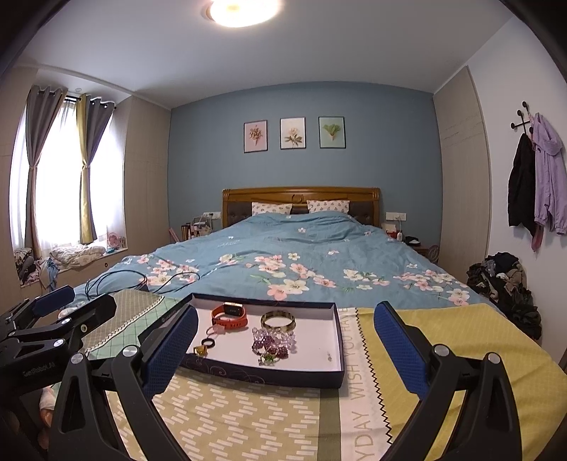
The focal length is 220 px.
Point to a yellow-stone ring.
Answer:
(200, 350)

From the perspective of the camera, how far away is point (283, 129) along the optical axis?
2291mm

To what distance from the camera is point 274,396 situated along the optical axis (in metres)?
0.212

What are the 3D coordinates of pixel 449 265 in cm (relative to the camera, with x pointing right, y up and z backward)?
(185.7, -21.7, -193.7)

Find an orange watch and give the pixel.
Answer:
[229, 316]

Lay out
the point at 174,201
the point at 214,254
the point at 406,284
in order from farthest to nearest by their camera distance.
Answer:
the point at 174,201
the point at 214,254
the point at 406,284

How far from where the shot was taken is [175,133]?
2.544m

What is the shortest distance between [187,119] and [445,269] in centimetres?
385.2

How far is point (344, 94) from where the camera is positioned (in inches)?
81.37

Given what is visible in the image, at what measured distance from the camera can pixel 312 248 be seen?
1.284m

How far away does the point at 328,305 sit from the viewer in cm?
39.3

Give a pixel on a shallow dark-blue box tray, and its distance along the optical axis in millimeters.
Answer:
[262, 374], 227 millimeters

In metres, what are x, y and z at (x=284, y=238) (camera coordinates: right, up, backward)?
(-0.005, 0.046, -1.452)

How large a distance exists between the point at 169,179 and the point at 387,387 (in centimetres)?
325.4

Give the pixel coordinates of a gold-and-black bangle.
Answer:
(278, 320)

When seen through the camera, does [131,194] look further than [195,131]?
No

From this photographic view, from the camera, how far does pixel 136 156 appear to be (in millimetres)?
2037

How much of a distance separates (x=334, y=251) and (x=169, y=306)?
1004mm

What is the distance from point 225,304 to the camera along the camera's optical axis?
15.74 inches

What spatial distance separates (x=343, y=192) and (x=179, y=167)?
2194 millimetres

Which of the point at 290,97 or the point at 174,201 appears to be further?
the point at 174,201
